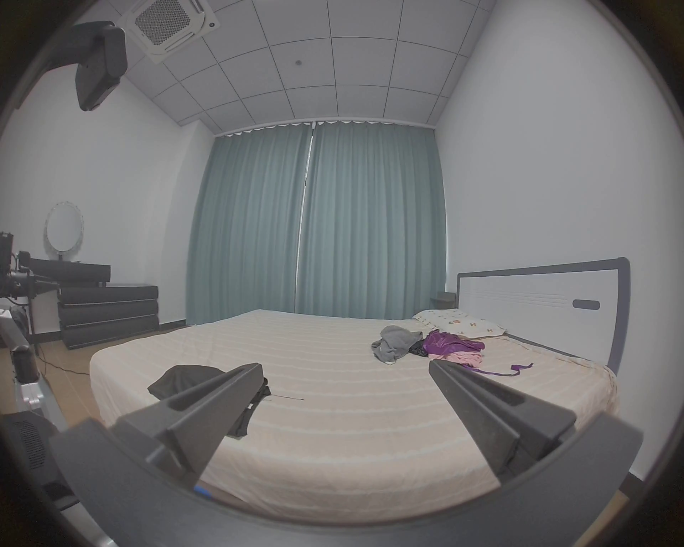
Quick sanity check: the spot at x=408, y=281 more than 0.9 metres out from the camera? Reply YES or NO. YES.
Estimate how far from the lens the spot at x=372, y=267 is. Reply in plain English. 1.966 metres or so.
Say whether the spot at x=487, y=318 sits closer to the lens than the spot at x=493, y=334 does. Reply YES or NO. NO.
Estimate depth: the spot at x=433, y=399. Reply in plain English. The camera is 0.445 metres from the spot at x=433, y=399.
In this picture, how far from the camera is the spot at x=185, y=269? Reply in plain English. Looks like 2.058 metres.
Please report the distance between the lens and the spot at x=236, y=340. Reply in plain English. 0.823 metres or so.
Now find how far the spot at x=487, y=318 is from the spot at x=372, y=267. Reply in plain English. 1.189 metres
